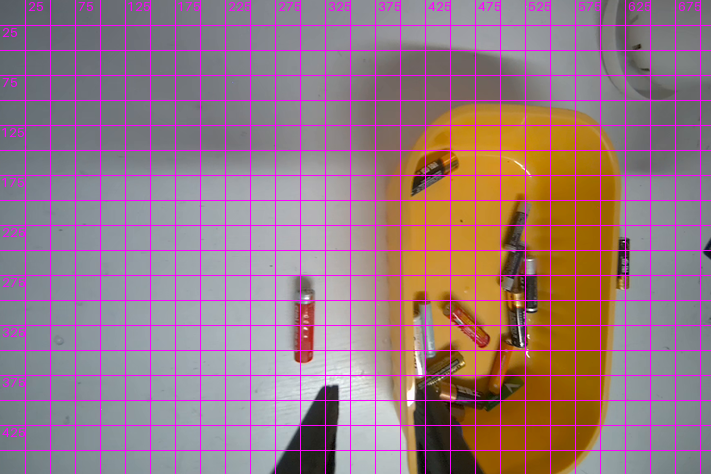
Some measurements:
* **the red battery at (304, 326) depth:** 191 millimetres.
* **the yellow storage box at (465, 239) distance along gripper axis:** 144 millimetres.
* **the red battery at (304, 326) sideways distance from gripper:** 51 millimetres to the left.
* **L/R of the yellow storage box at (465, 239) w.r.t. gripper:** Right.
